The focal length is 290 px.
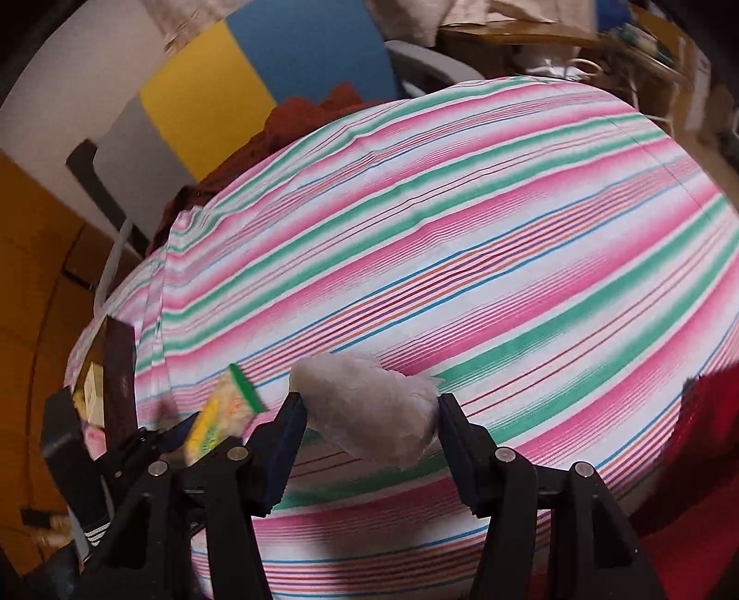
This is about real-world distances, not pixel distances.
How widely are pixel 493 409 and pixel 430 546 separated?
0.311 feet

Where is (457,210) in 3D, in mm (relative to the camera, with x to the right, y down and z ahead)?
(76, -95, 220)

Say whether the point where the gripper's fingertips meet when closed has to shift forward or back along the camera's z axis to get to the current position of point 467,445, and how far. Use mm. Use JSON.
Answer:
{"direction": "back", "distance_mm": 46}

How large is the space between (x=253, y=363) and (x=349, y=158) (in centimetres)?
25.0

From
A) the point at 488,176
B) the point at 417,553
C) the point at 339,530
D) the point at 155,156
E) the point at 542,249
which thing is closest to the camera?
the point at 417,553

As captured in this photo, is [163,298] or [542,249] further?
[163,298]

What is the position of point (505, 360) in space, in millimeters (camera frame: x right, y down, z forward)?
(85, 23, 163)

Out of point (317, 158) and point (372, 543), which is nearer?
point (372, 543)

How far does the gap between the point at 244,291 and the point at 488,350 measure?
0.231m

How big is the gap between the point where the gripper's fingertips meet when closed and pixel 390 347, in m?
0.069

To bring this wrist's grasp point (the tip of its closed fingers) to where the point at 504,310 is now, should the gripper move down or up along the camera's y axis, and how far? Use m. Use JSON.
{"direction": "up", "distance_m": 0.045}

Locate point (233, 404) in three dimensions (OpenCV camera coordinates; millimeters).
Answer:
(-108, 65, 203)

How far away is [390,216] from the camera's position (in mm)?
241

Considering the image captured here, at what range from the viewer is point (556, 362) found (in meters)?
0.149

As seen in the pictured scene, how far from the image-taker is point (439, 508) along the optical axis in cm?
13.9

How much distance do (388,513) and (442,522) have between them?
0.034 metres

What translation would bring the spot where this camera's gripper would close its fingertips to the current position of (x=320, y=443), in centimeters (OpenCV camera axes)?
(-3.4, 4.6, 5.2)

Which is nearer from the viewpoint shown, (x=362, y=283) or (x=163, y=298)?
(x=362, y=283)

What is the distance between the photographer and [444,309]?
0.191 m

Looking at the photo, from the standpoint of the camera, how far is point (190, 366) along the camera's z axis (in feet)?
0.849

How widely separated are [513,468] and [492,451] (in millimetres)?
11

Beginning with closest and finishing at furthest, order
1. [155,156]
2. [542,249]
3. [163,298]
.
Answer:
[542,249] < [163,298] < [155,156]

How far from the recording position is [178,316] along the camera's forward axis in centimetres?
29.9

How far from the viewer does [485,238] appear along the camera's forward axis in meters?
0.201

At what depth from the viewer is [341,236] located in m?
0.251

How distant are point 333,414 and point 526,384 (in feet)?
0.383

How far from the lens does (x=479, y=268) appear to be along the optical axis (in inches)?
7.62
